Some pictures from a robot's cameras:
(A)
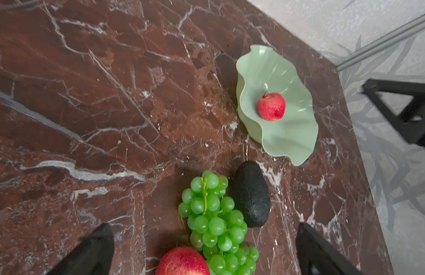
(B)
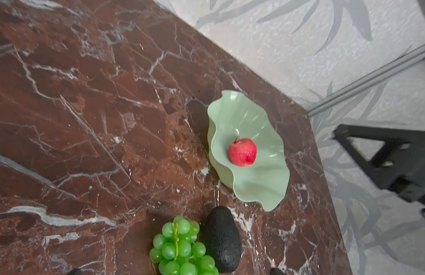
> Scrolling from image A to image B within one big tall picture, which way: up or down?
up
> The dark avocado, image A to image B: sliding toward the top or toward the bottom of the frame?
toward the bottom
